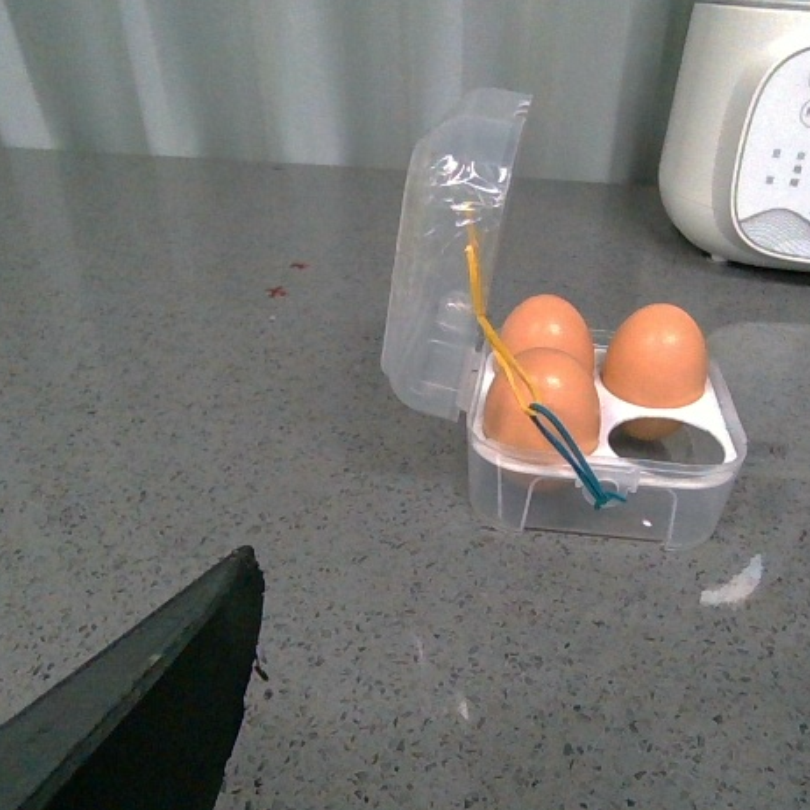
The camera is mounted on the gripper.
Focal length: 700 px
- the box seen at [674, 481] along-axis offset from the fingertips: 114 millimeters
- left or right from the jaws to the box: right
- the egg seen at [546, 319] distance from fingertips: 179 millimeters
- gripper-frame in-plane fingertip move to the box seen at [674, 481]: right by 54 millimeters, down by 62 millimeters
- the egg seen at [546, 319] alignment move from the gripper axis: right by 15 millimeters, down by 30 millimeters
